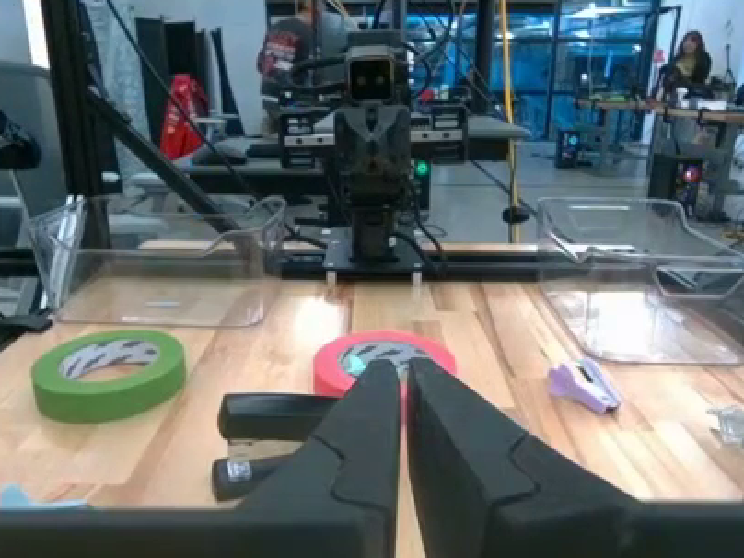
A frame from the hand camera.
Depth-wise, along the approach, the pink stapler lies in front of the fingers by 32.6 cm.
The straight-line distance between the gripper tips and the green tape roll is 40.8 cm.
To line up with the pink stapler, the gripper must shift right.
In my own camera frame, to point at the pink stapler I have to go down.
